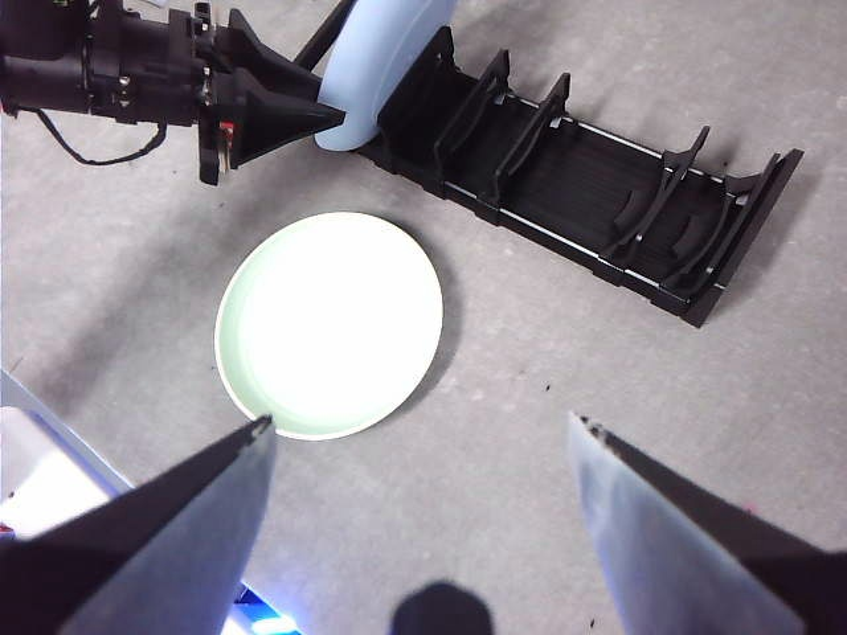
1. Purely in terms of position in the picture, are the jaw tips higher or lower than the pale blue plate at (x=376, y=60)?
lower
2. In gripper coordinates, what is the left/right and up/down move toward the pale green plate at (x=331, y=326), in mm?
left: 89 mm, down: 125 mm
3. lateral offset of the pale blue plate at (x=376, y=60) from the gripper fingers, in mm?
left: 41 mm
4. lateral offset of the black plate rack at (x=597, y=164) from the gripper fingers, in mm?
right: 141 mm
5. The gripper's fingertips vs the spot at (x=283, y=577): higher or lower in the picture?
higher
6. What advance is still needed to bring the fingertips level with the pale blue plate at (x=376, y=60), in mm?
354 mm
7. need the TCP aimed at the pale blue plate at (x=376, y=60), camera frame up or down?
up
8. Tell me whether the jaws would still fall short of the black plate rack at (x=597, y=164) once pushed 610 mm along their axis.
no
